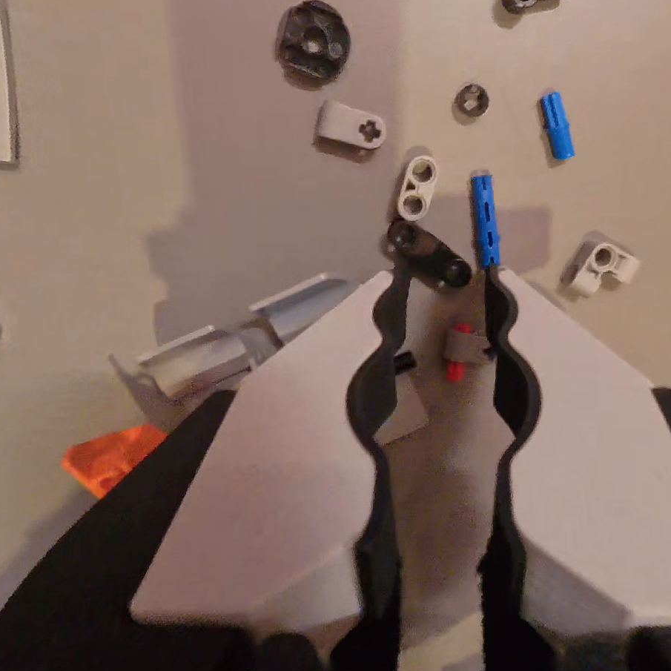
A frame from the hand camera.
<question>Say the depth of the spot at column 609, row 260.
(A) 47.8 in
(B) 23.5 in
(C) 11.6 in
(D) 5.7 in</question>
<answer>D</answer>
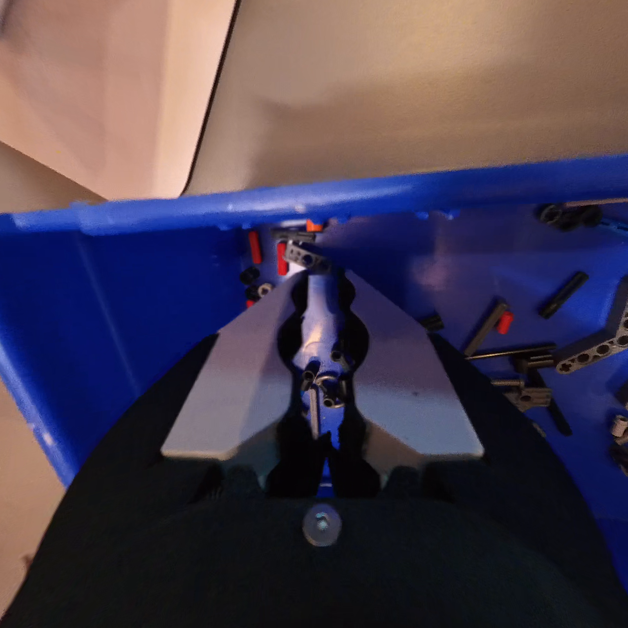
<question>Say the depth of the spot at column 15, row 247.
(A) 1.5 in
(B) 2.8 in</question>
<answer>B</answer>
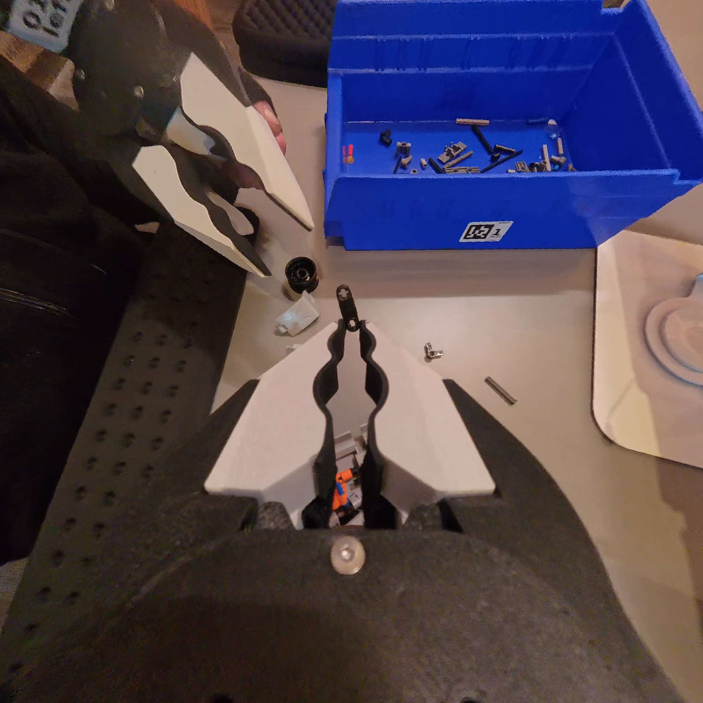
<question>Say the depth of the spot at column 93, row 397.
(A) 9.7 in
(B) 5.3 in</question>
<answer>A</answer>
